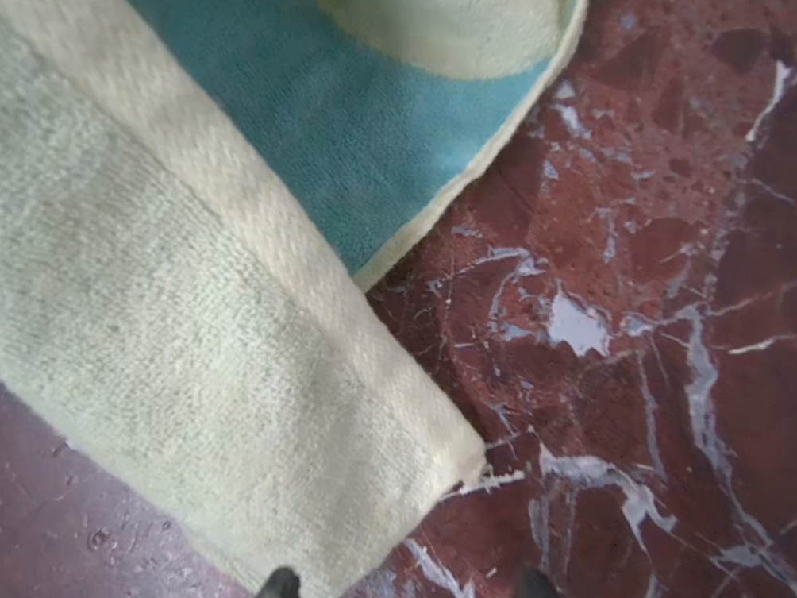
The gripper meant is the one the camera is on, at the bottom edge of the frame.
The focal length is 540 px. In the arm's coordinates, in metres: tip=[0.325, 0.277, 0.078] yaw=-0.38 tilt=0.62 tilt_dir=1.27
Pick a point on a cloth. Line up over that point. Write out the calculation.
Cloth: pixel (136, 271)
Where the gripper would land: (405, 516)
Offset right in the picture ~ -0.051 m
Offset up in the picture ~ 0.055 m
Picture right, in the arm's axes = (cos(yaw), sin(yaw)) = (cos(-0.38), sin(-0.38)) = (0.929, -0.371)
Picture up, in the arm's axes = (-sin(yaw), cos(yaw)) = (0.371, 0.929)
Move = offset right * picture right + offset up * picture up = -0.051 * (0.929, -0.371) + 0.055 * (0.371, 0.929) = (-0.027, 0.070) m
Goal = tip + move = (0.325, 0.277) + (-0.027, 0.070) = (0.298, 0.347) m
Distance to move = sqrt((-0.027)**2 + 0.070**2) = 0.075 m
Lined up before moving (within 0.02 m)? 0.075 >= 0.02, so no
